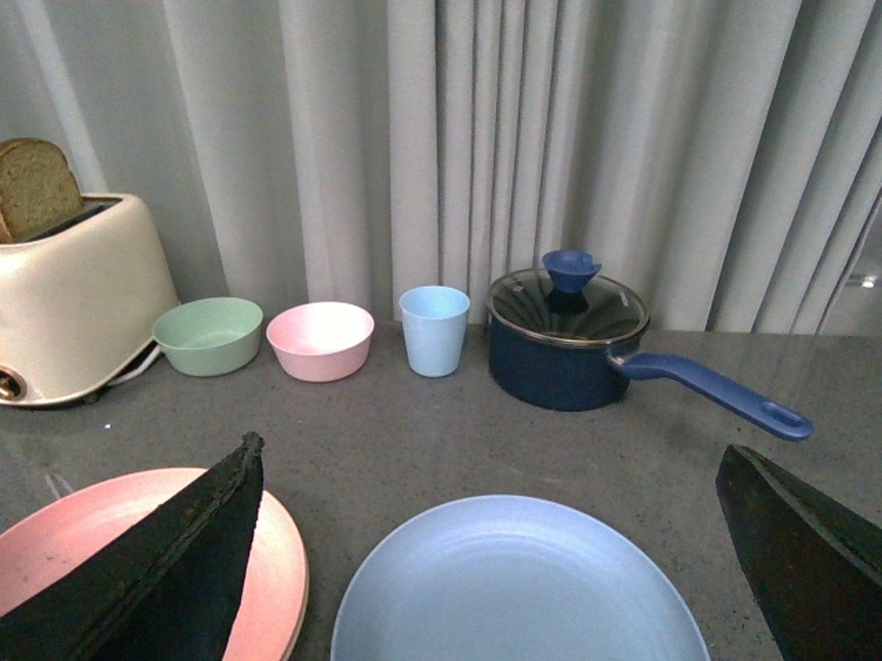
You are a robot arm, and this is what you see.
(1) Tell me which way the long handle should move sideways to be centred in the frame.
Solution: left
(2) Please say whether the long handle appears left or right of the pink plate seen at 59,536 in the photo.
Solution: right
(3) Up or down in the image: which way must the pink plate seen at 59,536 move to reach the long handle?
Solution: up
